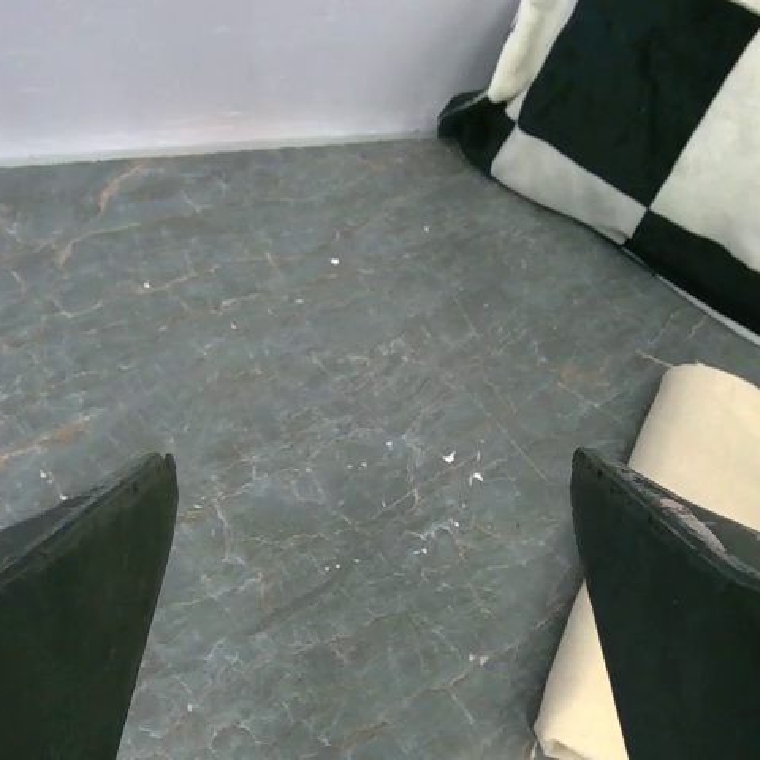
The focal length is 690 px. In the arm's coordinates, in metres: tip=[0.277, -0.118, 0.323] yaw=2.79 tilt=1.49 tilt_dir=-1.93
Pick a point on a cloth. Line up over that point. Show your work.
Cloth: pixel (735, 450)
Going straight down, the gripper lands at: (295, 709)
Error right in the picture ≈ 0.299 m
Error up in the picture ≈ 0.164 m
Picture right, in the arm's axes = (cos(yaw), sin(yaw)) = (cos(2.79), sin(2.79)) = (-0.939, 0.344)
Picture up, in the arm's axes = (-sin(yaw), cos(yaw)) = (-0.344, -0.939)
Move = error right * picture right + error up * picture up = 0.299 * (-0.939, 0.344) + 0.164 * (-0.344, -0.939) = (-0.337, -0.051) m
New position = tip + move = (0.277, -0.118) + (-0.337, -0.051) = (-0.060, -0.169) m
Distance to move = sqrt((-0.337)^2 + (-0.051)^2) = 0.341 m
Already lined up (within 0.02 m)? 0.341 >= 0.02, so no
